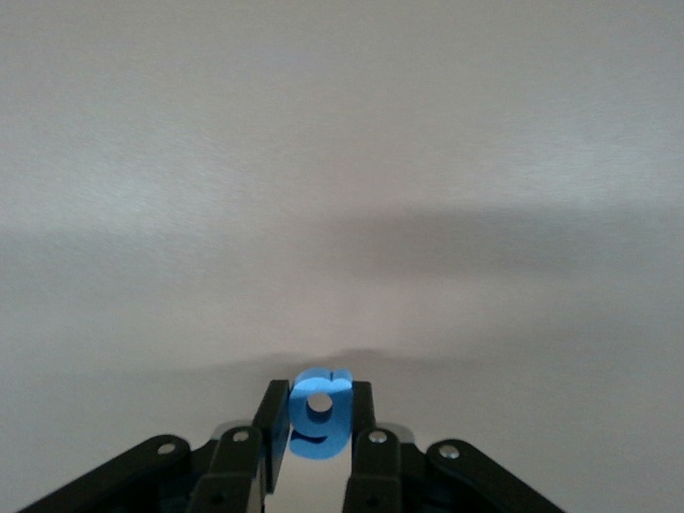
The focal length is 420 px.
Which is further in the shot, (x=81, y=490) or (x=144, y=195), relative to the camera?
(x=144, y=195)

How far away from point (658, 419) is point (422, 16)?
0.210 m

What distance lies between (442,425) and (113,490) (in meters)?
0.139

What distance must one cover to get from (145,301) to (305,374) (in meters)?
0.083

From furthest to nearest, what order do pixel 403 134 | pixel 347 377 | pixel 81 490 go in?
1. pixel 403 134
2. pixel 347 377
3. pixel 81 490

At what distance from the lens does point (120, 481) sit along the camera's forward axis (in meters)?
0.101

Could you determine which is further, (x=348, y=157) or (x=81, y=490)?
(x=348, y=157)

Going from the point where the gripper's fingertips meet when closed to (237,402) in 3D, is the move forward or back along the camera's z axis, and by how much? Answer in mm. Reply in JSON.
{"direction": "forward", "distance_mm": 25}

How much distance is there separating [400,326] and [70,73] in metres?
0.179

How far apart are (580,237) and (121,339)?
211 millimetres

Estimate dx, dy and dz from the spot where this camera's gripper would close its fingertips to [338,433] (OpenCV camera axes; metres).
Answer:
(0.008, 0.001, -0.014)

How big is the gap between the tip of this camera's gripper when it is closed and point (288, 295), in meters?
0.053

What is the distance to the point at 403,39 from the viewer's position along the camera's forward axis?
0.173 meters

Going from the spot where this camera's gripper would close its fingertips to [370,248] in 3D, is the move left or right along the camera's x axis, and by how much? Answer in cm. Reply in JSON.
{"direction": "right", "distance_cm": 2.1}

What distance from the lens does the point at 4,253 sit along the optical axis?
18.2 centimetres

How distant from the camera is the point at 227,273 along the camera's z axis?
0.600 ft

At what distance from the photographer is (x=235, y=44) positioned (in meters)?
0.173

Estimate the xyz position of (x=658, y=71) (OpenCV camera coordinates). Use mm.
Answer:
(133, -81, 174)

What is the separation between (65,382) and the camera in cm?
18.8

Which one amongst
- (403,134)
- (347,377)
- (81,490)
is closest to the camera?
(81,490)

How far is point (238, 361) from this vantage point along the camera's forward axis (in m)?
0.187

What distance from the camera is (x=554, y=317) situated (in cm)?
18.6

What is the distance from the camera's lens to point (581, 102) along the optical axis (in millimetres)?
176

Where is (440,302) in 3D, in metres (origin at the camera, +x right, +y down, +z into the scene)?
(0.043, 0.019, 0.185)

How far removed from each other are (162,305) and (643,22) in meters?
0.239

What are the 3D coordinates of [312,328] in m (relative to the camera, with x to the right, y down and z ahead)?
(-0.015, 0.030, 0.186)

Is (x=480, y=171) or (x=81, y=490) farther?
(x=480, y=171)
